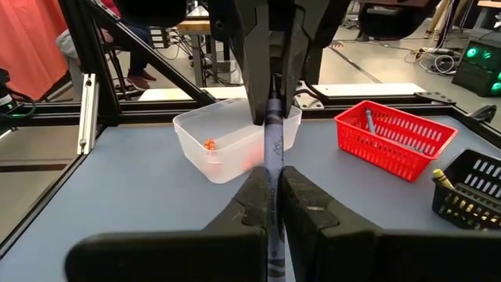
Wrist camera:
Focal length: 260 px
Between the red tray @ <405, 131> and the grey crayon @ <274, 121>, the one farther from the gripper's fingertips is the red tray.
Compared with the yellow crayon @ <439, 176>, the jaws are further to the left in the image.
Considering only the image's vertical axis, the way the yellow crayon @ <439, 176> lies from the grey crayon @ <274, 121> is down.
